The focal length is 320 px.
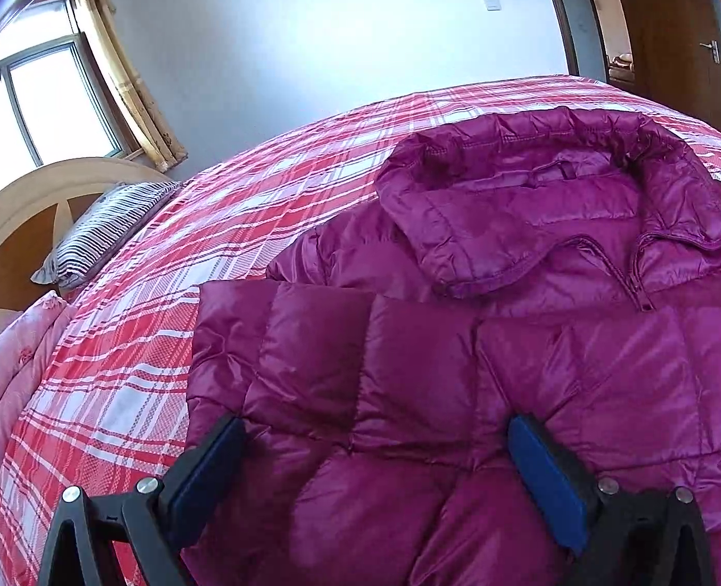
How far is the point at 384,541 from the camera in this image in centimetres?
6.8

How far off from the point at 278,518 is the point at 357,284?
0.107m

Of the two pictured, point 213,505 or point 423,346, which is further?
point 423,346

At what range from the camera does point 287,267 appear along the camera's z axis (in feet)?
0.608

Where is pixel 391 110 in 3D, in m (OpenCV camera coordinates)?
(0.072, -0.457, 0.695)

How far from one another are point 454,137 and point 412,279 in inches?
4.17

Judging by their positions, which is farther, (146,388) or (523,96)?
(523,96)

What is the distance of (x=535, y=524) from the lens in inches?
2.41

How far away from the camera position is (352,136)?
548 mm

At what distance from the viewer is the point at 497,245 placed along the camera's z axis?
5.09 inches

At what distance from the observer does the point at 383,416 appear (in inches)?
3.94

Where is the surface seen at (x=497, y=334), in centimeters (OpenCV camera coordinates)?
(5.0, 1.4, 10.7)

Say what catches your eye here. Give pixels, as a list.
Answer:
- wooden headboard (16,239)
- brown door (676,37)
- striped pillow (98,232)

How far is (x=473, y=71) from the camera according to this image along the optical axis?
1.482 m

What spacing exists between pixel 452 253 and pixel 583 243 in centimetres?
7.0

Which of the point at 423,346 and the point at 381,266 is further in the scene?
the point at 381,266

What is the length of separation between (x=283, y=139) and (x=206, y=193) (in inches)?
15.03

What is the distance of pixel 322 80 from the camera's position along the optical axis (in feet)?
5.164
